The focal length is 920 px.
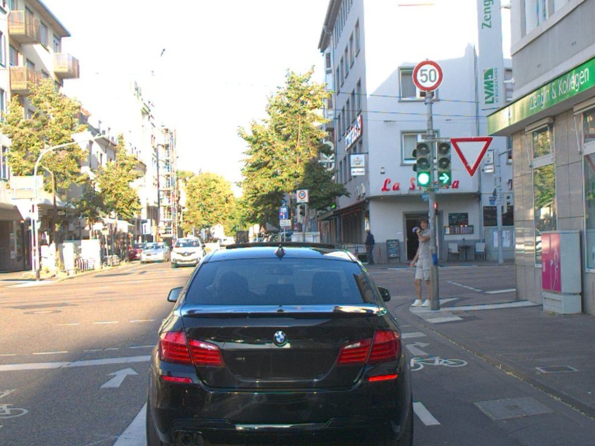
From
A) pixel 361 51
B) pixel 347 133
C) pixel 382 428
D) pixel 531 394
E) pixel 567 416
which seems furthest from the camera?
pixel 347 133

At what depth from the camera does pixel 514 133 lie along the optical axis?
19.2 metres

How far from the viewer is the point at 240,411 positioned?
5653mm

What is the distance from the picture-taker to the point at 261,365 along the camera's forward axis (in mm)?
5790

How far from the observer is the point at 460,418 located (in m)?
7.75

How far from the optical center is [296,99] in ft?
165

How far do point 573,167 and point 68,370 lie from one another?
9.03m

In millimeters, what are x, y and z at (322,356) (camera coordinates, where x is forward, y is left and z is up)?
(5815, -160, -803)

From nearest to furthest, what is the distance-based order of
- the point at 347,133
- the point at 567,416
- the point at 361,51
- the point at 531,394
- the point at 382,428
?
the point at 382,428 → the point at 567,416 → the point at 531,394 → the point at 361,51 → the point at 347,133

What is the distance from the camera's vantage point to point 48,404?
8770 mm

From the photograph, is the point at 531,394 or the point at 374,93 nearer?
the point at 531,394

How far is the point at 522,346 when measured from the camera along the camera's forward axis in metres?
11.5

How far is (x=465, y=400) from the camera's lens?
8576mm

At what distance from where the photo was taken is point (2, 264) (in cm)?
5231

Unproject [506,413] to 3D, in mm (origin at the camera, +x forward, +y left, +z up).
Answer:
(7841, -1780, -1552)

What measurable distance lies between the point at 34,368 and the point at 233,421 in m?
6.38

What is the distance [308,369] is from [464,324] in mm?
9227

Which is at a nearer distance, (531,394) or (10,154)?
(531,394)

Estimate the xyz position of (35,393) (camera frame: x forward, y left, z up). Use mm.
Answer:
(9438, 2687, -1663)

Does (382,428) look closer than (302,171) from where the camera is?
Yes

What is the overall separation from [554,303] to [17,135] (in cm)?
3446

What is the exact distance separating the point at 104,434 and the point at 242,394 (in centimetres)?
198

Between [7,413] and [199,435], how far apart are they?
133 inches
